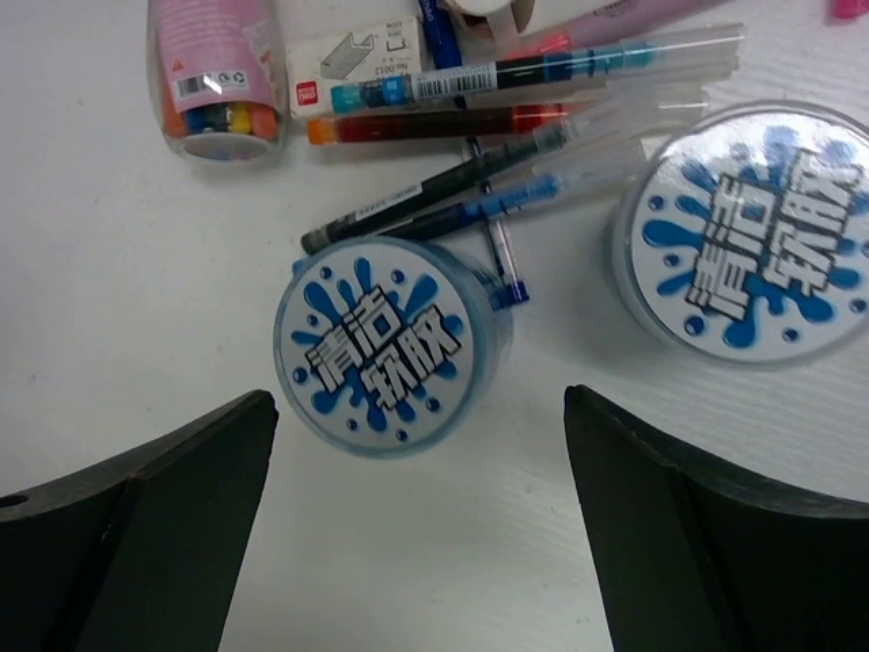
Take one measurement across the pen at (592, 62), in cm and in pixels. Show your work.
Real size ~ 14.1 cm
Opposite edges: (331, 100), (738, 42)
Apparent size = sqrt((738 - 331)**2 + (100 - 42)**2) = 411 px
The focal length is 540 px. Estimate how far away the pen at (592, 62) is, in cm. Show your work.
Depth = focal length * real size / apparent size = 540 * 14.1 / 411 = 18.5 cm
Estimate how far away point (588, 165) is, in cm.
18.6
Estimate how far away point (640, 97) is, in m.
0.187
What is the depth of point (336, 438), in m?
0.156
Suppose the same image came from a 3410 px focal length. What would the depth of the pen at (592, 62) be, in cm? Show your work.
Depth = focal length * real size / apparent size = 3410 * 14.1 / 411 = 117.0 cm
